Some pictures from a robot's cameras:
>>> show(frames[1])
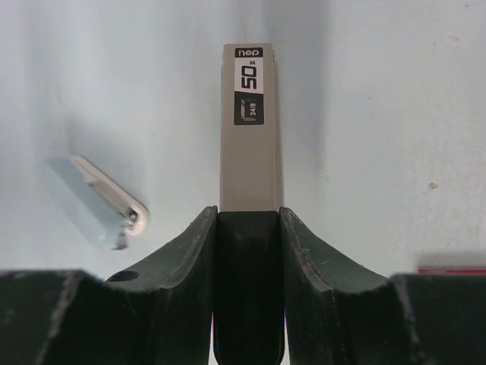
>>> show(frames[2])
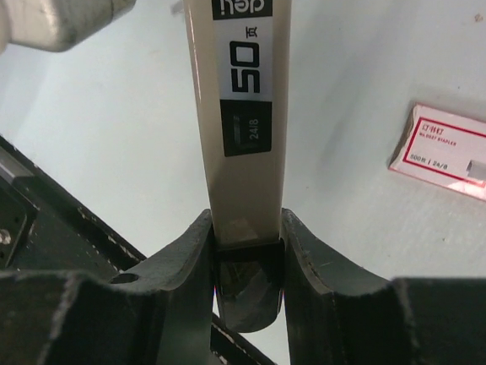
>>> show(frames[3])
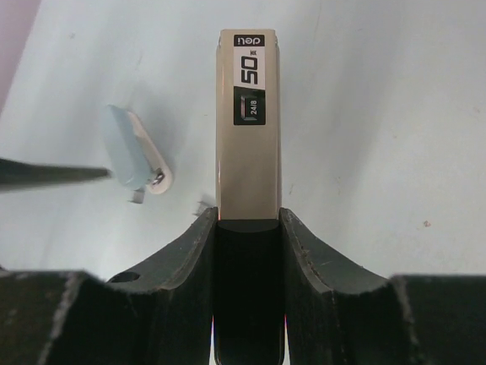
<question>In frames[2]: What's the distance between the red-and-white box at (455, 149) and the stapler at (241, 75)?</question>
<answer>~14.5 centimeters.</answer>
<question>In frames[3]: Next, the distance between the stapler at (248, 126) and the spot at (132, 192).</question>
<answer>~26.3 centimeters.</answer>
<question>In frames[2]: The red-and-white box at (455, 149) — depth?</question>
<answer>~17.4 centimeters.</answer>
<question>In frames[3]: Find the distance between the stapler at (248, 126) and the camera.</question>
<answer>~12.6 centimeters.</answer>
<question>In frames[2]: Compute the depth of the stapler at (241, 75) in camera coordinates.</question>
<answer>~8.6 centimeters.</answer>
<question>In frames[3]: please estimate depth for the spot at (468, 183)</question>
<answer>~21.5 centimeters.</answer>
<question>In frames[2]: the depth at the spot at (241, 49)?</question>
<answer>~8.2 centimeters.</answer>
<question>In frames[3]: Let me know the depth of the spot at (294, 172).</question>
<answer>~27.4 centimeters.</answer>
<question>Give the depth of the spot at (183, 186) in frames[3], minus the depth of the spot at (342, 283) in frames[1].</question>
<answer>25.9 centimeters.</answer>
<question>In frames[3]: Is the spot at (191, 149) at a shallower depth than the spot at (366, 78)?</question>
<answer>No.</answer>
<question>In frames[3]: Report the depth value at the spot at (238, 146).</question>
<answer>~12.5 centimeters.</answer>
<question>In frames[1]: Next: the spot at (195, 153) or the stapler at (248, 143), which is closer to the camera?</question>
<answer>The stapler at (248, 143).</answer>
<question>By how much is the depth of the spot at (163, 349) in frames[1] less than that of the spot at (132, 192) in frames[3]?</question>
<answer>29.3 centimeters.</answer>
